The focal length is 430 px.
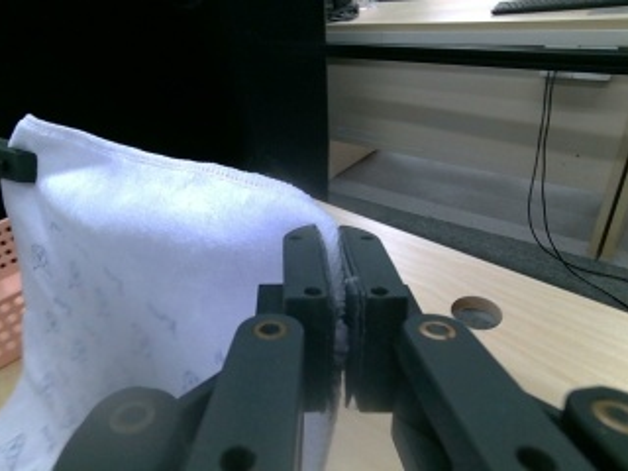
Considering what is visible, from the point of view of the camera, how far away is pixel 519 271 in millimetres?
1471

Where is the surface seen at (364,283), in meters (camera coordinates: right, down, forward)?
(0.009, 0.009, 0.082)

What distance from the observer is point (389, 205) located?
1938 mm

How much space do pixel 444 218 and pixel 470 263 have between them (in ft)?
4.327

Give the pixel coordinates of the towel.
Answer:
(148, 285)

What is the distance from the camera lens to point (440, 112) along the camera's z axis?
158.1cm

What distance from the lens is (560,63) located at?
3.285 ft

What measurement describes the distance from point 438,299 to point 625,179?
114.3 centimetres

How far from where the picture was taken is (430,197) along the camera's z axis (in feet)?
6.395

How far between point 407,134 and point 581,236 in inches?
28.46

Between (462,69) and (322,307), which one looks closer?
(322,307)

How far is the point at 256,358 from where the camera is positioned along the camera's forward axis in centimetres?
6.2

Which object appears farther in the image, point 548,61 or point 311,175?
point 311,175

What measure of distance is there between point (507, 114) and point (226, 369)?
61.81 inches

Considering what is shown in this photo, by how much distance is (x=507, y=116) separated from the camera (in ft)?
4.702

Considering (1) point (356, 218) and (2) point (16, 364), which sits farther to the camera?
(1) point (356, 218)

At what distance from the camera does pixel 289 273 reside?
0.280 ft

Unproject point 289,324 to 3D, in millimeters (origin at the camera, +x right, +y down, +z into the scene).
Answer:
(-4, 15, 71)
